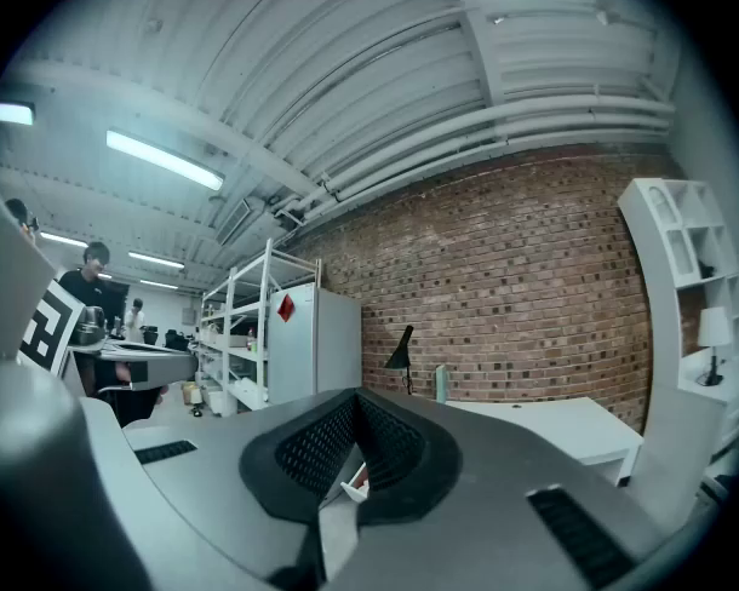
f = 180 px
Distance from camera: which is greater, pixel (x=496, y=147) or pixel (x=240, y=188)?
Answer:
pixel (x=240, y=188)
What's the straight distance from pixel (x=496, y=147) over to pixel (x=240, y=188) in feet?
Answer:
8.4
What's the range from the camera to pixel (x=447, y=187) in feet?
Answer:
4.4
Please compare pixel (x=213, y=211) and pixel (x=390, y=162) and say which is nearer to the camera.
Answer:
pixel (x=390, y=162)
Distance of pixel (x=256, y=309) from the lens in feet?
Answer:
4.4
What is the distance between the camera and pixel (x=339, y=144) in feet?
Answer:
4.6
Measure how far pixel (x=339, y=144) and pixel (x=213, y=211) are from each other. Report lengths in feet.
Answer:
6.5
